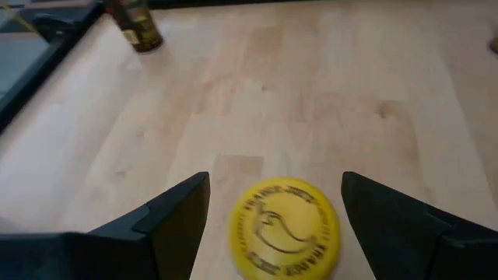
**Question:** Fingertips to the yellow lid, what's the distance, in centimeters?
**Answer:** 1.6 cm

